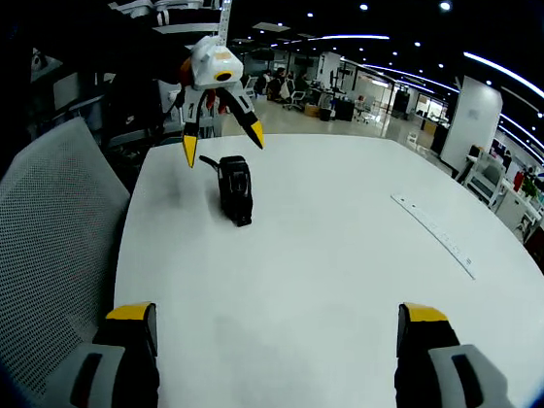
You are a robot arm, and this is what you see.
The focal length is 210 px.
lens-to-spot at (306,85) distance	479.1 cm
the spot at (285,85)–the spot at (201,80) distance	548.9 cm
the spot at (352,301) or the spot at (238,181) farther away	The spot at (238,181)
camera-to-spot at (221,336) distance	18.0 cm
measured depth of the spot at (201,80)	24.5 cm
